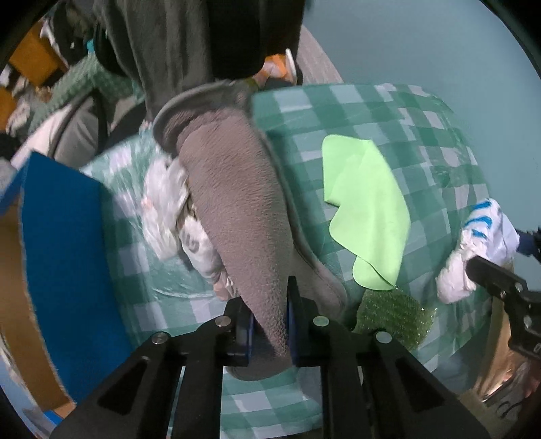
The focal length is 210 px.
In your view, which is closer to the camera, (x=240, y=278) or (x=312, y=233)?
(x=240, y=278)

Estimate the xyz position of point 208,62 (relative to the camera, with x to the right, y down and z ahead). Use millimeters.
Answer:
(-125, -339, 313)

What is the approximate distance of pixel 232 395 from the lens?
16.0 cm

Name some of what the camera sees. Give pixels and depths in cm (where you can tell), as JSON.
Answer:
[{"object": "checked table", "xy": [423, 135], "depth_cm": 19.4}, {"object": "blue-lined cardboard box", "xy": [61, 257]}, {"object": "long grey fleece mitt", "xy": [237, 209], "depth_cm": 9.8}, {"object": "bright green cloth", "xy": [365, 209], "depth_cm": 17.7}]

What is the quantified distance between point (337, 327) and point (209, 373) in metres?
0.052

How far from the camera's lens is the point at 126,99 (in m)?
0.973

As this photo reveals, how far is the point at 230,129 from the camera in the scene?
11.2 centimetres

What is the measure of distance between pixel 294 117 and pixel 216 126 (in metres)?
0.113

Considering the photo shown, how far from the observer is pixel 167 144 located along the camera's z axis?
119 mm

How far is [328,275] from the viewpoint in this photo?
15.0 centimetres

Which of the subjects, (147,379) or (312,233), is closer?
(147,379)

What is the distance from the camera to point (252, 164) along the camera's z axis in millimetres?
106

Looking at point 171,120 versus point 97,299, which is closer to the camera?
point 171,120

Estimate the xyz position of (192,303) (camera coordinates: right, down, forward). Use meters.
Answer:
(-0.070, 0.069, 0.172)

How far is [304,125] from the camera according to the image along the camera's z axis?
0.629 feet

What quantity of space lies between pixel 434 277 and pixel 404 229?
86mm

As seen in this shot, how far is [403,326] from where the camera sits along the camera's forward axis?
0.514 ft

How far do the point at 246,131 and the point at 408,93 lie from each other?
26.9cm
